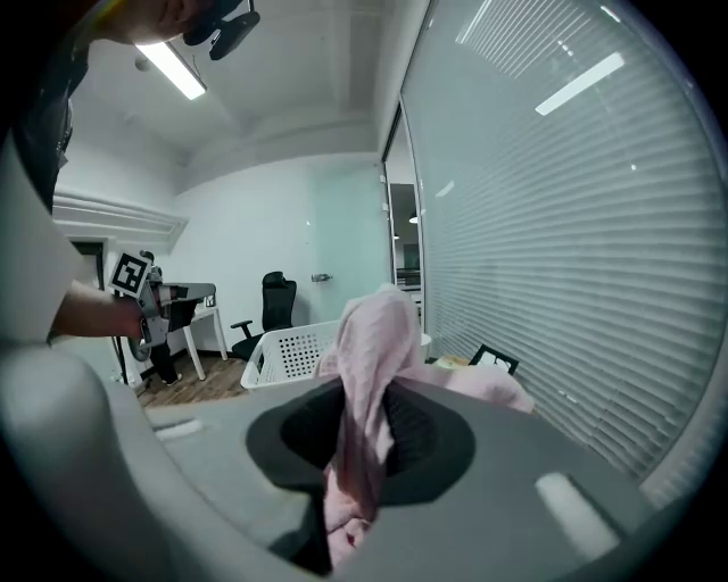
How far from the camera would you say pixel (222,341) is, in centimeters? 198.5cm
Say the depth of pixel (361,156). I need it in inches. 69.2in
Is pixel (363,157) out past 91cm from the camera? yes
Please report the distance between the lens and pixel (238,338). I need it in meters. 2.016m
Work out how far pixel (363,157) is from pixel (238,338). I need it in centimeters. 285.0cm
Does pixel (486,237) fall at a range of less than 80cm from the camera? yes
